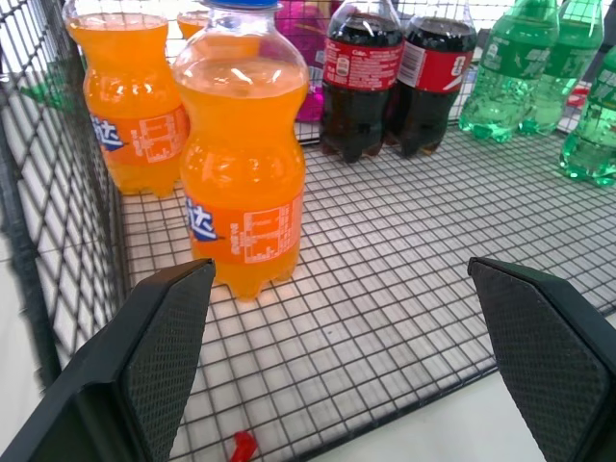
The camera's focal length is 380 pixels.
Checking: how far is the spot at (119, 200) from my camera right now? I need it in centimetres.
27.9
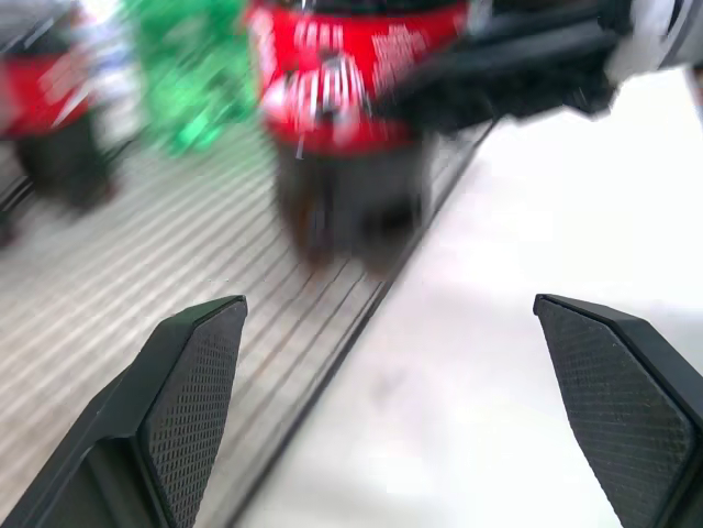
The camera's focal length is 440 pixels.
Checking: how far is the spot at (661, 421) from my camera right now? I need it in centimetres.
6.2
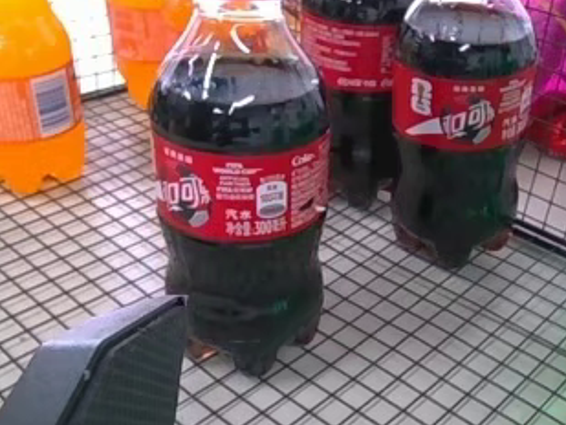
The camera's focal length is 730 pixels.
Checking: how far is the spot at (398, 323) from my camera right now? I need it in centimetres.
31.7
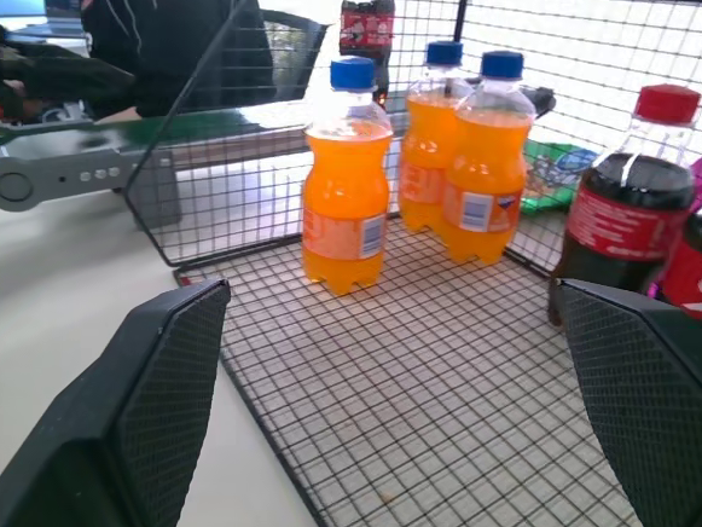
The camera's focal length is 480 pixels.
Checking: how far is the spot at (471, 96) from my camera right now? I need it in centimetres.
35.6
